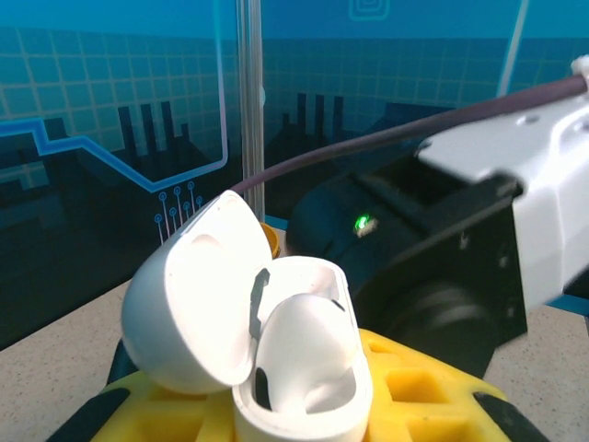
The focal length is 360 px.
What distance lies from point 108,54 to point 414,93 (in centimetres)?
51.5

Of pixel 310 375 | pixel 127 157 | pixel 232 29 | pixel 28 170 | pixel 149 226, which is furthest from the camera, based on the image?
pixel 232 29

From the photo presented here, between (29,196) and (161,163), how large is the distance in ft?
0.739

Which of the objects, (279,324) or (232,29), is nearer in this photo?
(279,324)

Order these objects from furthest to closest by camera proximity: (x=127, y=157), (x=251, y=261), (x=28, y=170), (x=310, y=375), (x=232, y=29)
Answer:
(x=232, y=29)
(x=127, y=157)
(x=28, y=170)
(x=251, y=261)
(x=310, y=375)

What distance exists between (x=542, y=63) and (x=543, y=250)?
586 millimetres

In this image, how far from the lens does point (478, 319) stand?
95 mm

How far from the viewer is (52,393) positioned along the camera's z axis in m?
0.428

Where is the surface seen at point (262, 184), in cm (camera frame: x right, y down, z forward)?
(-7.9, -8.9, 89.5)

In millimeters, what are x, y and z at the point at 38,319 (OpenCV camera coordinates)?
(-385, 148, 532)

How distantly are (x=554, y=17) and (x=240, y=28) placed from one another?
0.553 m

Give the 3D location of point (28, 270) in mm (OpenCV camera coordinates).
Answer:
(-379, 71, 506)

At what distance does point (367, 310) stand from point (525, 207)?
54 mm

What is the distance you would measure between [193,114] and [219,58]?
133mm

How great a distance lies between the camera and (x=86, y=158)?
54.4cm

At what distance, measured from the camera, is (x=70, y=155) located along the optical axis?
523 mm

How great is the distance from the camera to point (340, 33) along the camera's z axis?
68.1 centimetres

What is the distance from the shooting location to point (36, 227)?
0.503m

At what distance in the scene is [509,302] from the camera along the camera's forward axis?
11.3 cm

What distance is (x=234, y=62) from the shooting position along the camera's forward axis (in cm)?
76.9

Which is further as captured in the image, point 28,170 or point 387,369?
point 28,170

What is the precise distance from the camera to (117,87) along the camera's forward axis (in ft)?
1.839

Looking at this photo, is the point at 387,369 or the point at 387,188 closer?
the point at 387,369
